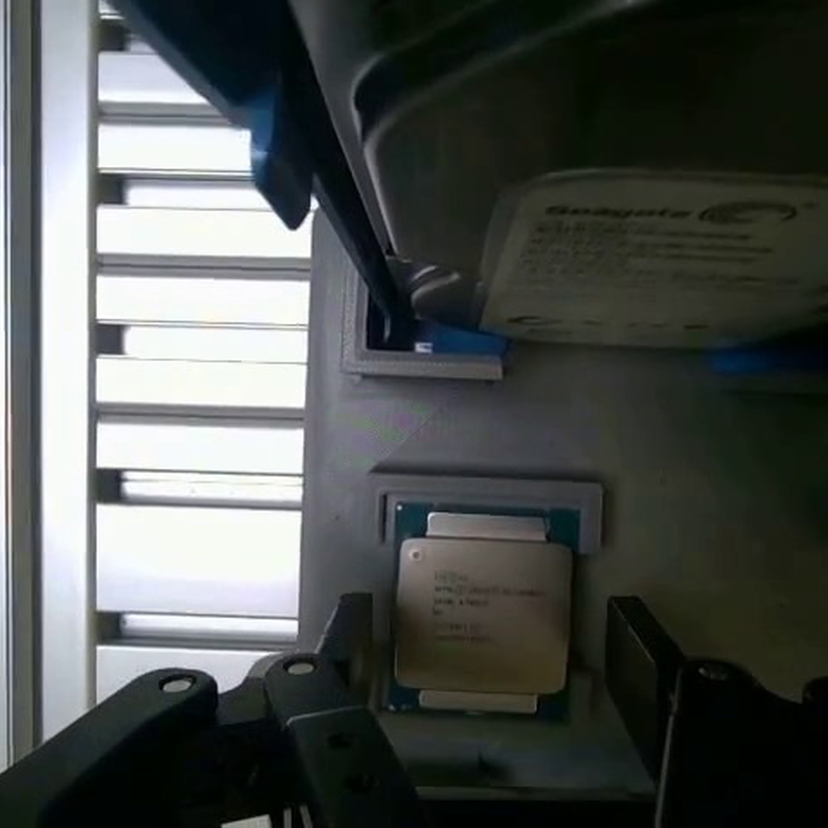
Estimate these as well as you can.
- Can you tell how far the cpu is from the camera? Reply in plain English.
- I'd say 16.2 centimeters.
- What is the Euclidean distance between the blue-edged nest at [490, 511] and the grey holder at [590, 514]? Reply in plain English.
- Approximately 2.4 centimeters.
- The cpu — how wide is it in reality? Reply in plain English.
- 4.3 centimeters, roughly.
